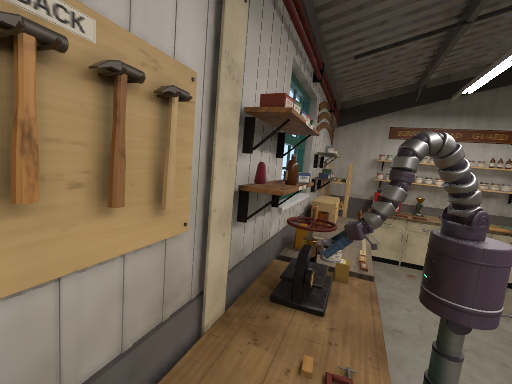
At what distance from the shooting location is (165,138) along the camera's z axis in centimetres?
74.3

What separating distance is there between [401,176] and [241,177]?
718 mm

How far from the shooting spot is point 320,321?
3.923 ft

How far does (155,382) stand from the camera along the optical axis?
84.5 cm

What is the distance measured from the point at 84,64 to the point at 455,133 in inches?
217.02

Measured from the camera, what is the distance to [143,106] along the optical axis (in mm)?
656

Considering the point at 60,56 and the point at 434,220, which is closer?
the point at 60,56

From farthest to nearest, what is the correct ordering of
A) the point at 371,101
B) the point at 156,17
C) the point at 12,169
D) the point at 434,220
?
1. the point at 371,101
2. the point at 434,220
3. the point at 156,17
4. the point at 12,169

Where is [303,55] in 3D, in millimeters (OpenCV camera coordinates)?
(403, -1158, 2165)

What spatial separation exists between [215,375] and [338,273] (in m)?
1.017

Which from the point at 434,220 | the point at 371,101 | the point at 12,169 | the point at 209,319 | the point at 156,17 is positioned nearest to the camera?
the point at 12,169

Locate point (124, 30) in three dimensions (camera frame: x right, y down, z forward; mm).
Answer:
(-299, -367, 580)

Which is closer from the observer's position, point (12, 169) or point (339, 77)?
point (12, 169)

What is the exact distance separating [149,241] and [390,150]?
508.6 cm

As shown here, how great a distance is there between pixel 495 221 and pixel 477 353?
300.7 centimetres

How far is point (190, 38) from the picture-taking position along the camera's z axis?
32.35 inches

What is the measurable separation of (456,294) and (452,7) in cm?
281.4

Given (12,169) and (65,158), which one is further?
(65,158)

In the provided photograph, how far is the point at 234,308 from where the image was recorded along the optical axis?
1239 mm

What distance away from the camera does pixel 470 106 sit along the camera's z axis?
14.227 ft

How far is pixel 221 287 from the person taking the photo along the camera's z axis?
115.5 centimetres

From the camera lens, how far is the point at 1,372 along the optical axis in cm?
46.4

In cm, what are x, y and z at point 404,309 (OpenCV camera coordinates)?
(173.4, 137.2, 298.0)
